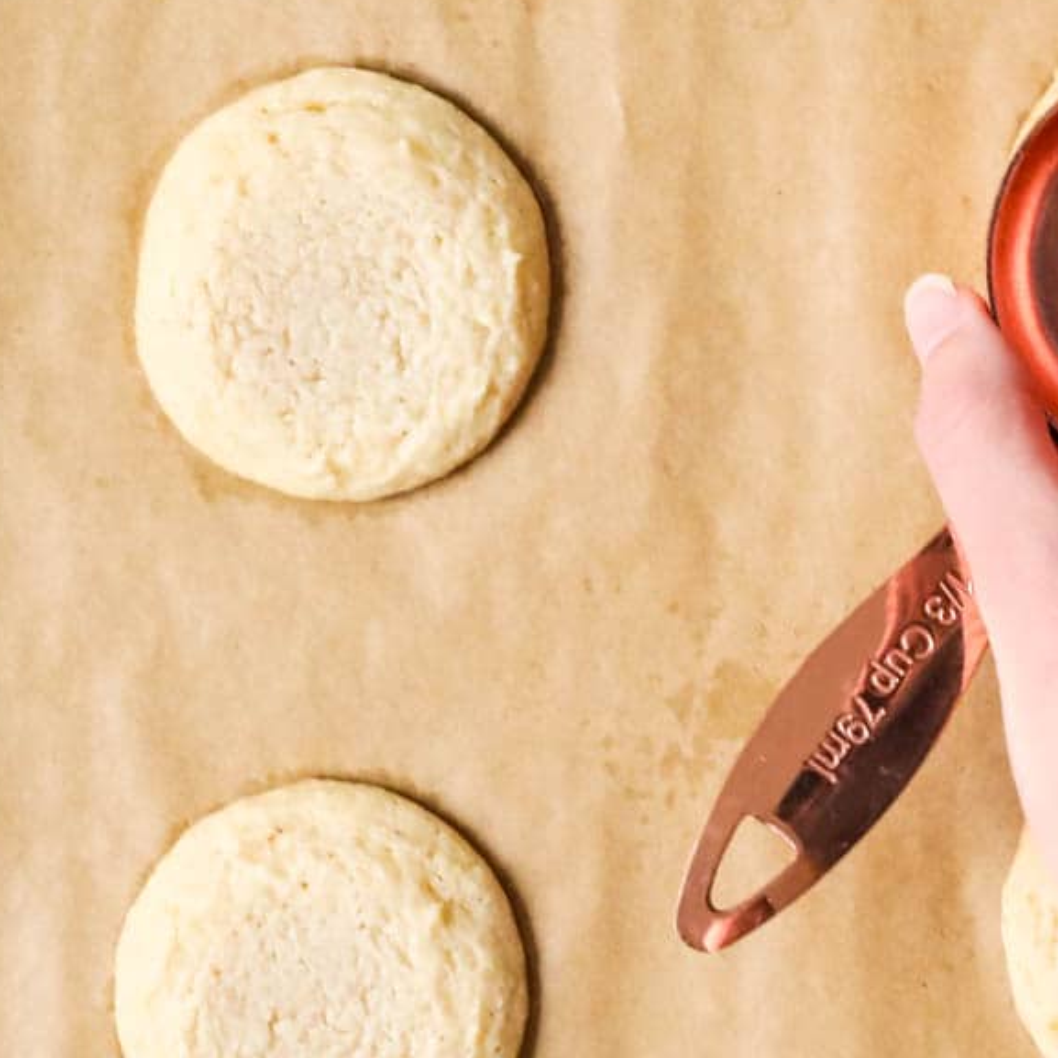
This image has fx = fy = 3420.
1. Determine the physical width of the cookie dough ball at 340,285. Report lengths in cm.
6.9 centimetres.
